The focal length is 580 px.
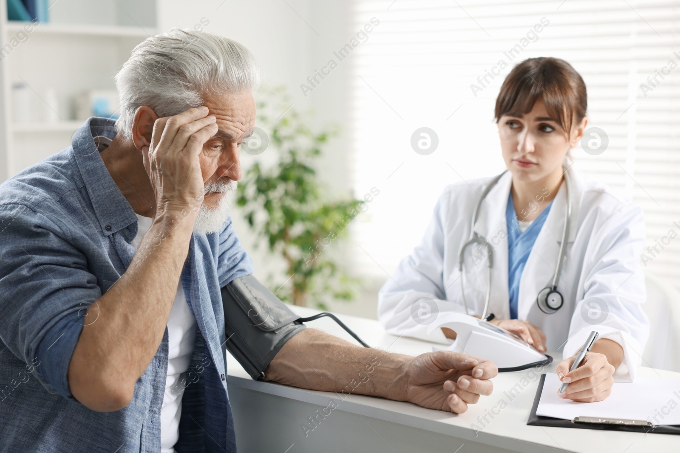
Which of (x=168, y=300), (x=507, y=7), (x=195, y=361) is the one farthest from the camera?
(x=507, y=7)

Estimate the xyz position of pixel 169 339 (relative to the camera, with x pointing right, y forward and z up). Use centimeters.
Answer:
(-35, 118, -23)

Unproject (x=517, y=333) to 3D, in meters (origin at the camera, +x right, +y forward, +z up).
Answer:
(0.45, 1.47, -0.27)

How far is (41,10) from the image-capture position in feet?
7.77

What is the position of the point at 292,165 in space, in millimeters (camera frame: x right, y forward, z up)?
(-253, 3076, 327)

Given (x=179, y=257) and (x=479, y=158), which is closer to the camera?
(x=179, y=257)

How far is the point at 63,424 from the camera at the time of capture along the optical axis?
0.99 metres

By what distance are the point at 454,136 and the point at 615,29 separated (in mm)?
861

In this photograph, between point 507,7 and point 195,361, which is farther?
point 507,7

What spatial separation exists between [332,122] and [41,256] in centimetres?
267

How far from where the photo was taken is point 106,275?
102 cm

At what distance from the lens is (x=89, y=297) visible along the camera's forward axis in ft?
3.09

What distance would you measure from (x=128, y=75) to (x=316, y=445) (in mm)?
848

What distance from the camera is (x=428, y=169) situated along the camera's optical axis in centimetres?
308

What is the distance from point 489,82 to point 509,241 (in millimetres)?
1298

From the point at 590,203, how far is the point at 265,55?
7.20ft

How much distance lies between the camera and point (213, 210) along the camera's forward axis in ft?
3.91

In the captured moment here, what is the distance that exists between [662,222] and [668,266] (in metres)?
0.19

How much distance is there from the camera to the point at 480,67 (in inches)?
114

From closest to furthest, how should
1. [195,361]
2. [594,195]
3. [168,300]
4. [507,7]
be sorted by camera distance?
[168,300] → [195,361] → [594,195] → [507,7]

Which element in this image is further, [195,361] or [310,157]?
[310,157]

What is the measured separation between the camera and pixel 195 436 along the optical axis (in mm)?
1269

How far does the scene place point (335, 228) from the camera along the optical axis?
3.11 m
